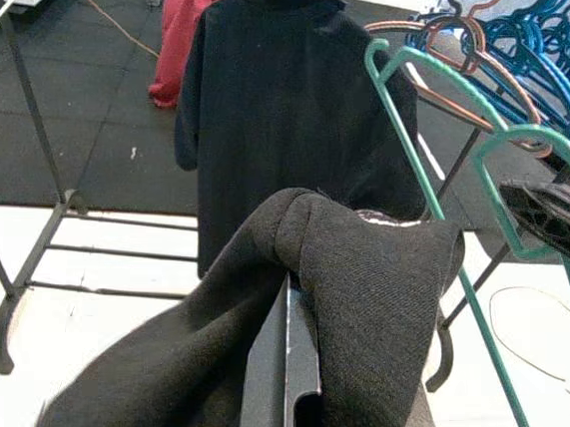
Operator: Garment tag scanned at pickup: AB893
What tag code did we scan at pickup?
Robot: The tag code scanned at pickup was AB893.
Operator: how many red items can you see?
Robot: One red item
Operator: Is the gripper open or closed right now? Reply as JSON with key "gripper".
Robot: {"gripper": "closed"}
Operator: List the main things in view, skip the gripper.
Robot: Clothes, hangers, metal rack frame
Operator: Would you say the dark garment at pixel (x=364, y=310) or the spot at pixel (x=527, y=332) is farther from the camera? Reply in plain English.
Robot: That's the spot at pixel (x=527, y=332).
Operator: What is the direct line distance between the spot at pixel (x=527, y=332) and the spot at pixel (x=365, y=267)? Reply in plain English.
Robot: approx 138.0 cm
